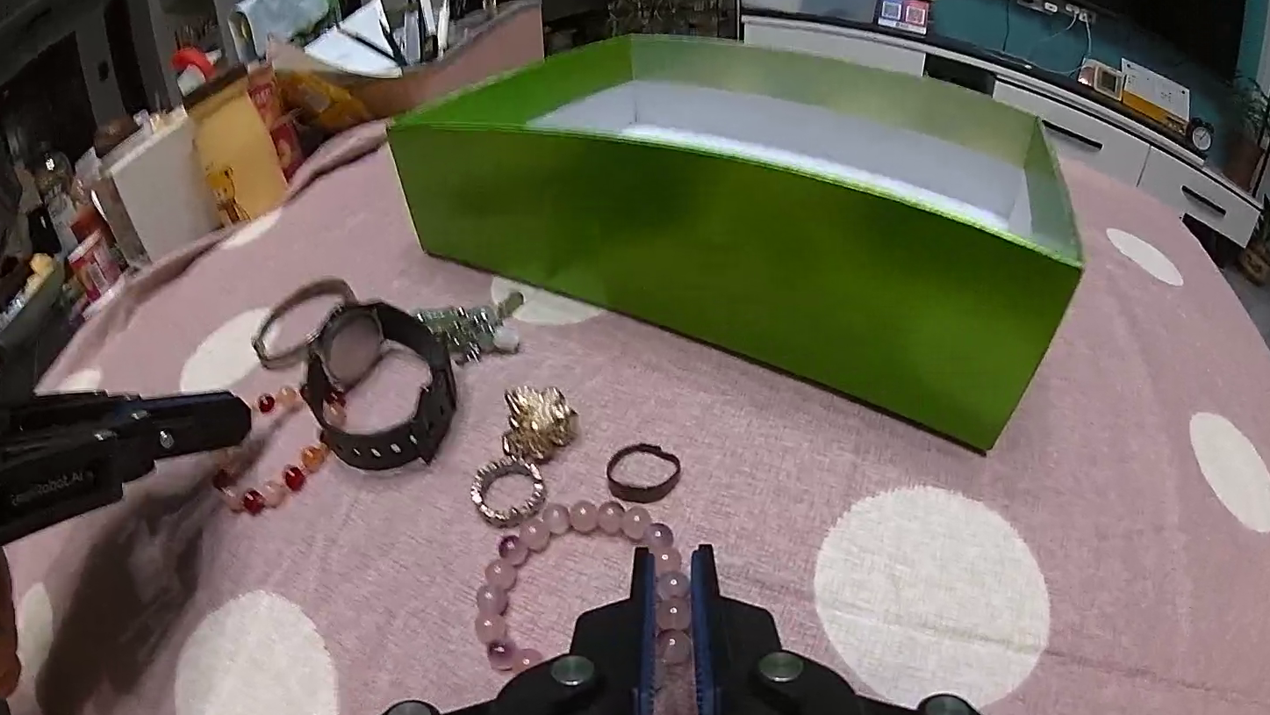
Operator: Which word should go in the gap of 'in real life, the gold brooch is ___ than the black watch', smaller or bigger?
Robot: Smaller.
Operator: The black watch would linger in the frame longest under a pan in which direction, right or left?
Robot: Left.
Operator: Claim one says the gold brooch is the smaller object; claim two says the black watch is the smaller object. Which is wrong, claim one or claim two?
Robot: Claim two.
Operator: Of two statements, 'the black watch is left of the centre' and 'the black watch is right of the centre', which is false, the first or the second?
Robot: The second.
